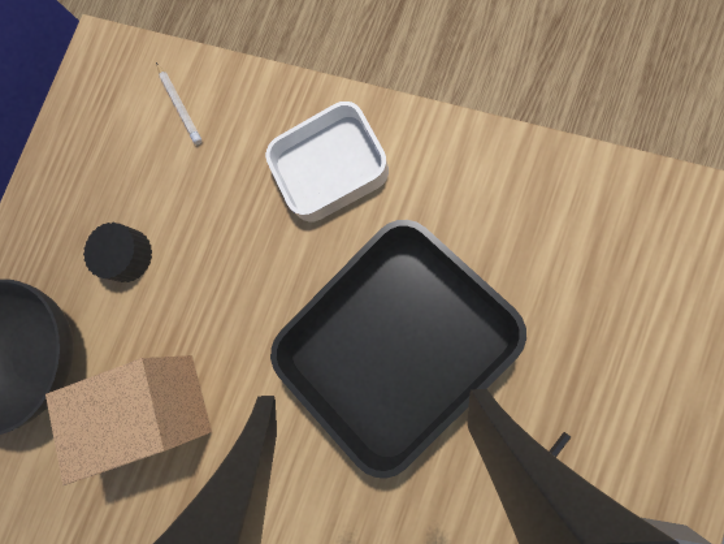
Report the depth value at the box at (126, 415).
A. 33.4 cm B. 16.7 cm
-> A
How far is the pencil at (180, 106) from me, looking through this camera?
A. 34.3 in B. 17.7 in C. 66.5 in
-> B
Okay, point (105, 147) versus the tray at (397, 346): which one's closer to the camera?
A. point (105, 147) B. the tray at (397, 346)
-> B
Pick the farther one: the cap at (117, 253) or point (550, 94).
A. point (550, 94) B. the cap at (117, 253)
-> A
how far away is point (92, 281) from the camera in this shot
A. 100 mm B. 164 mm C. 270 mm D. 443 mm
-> D
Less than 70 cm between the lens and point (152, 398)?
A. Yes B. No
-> A
